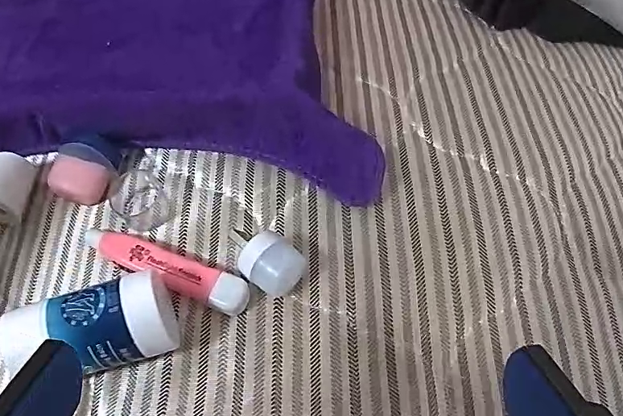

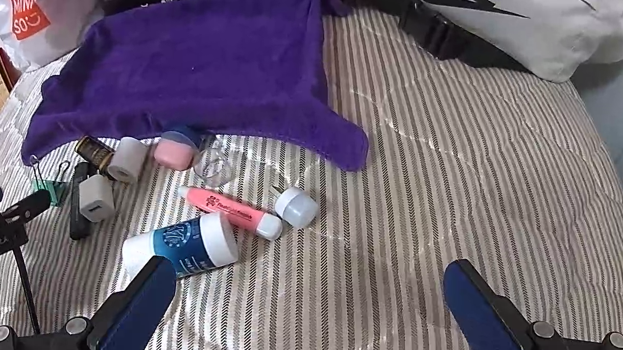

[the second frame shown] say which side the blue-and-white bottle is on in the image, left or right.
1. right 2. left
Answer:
2.
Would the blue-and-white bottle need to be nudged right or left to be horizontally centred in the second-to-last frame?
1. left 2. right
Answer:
2.
